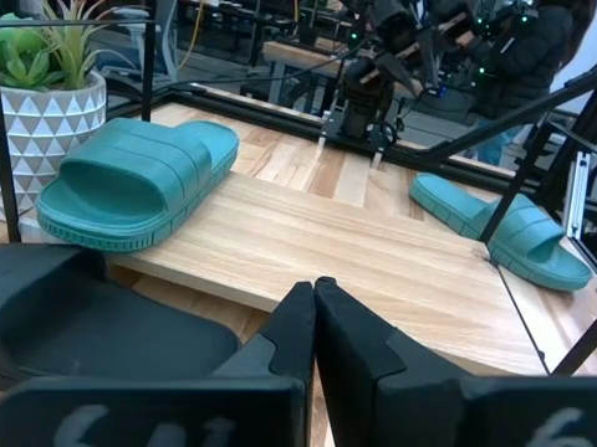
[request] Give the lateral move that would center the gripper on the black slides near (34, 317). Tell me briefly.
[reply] Looks like 15.1 cm left.
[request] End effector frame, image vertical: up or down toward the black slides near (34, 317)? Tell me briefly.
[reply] Should be down.
